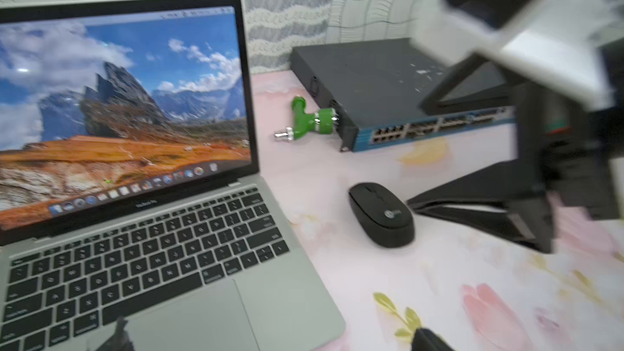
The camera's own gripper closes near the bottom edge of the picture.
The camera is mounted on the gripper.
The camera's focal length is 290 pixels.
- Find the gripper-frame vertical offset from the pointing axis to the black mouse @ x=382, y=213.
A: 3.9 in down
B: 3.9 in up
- A
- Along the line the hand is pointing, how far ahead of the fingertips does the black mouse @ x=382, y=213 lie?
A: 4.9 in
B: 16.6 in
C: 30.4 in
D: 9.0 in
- D
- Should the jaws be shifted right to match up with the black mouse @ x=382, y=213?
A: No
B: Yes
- B
